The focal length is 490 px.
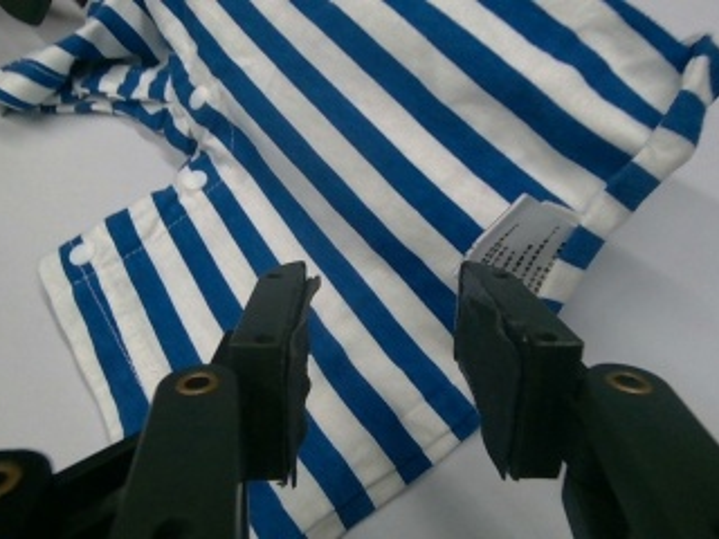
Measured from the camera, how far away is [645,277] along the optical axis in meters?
0.155

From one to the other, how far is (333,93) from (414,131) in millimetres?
31

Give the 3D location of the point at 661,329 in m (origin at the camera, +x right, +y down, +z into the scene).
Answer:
(0.088, 0.017, 0.145)

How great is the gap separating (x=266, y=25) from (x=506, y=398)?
6.09 inches

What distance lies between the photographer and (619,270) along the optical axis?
157mm

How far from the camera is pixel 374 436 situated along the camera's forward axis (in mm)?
131

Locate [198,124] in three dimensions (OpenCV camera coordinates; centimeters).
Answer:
(-6.3, -5.6, 18.7)

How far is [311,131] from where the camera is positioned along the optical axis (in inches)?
6.52

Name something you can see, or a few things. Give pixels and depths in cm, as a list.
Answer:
- white label (526, 243): 12.1 cm

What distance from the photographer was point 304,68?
0.167 m

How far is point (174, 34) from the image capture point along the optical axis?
0.194 meters

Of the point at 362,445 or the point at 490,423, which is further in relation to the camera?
the point at 362,445

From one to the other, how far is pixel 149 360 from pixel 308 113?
0.097 meters

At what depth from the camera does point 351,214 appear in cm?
16.1

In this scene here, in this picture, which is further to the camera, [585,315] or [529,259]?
[585,315]

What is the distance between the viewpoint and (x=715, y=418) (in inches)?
5.14

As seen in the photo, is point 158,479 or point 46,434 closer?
point 158,479
